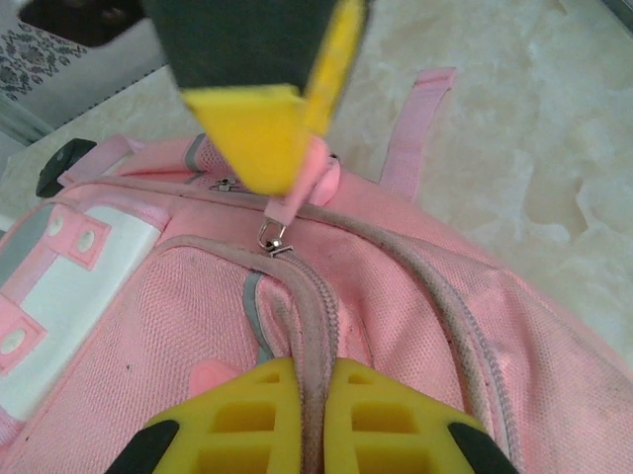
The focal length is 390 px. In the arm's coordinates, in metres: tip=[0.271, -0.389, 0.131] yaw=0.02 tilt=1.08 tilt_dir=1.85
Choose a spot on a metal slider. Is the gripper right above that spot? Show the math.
Metal slider: pixel (271, 238)
Spot straight below the gripper: (419, 430)
Offset right in the image: about -0.025 m
Offset up in the image: about 0.057 m
Image right, in the arm's axes = (cos(yaw), sin(yaw)) = (cos(0.02), sin(0.02)) = (1.000, 0.020)
Image up, in the arm's axes = (-sin(yaw), cos(yaw)) = (-0.020, 1.000)
Move = offset right * image right + offset up * image up = -0.025 * (1.000, 0.020) + 0.057 * (-0.020, 1.000) = (-0.026, 0.057) m
New position = tip + move = (0.271, -0.389) + (-0.026, 0.057) = (0.245, -0.332) m
Distance to move = sqrt((-0.026)^2 + 0.057^2) = 0.063 m
Lined up (within 0.02 m)? 0.063 >= 0.02, so no
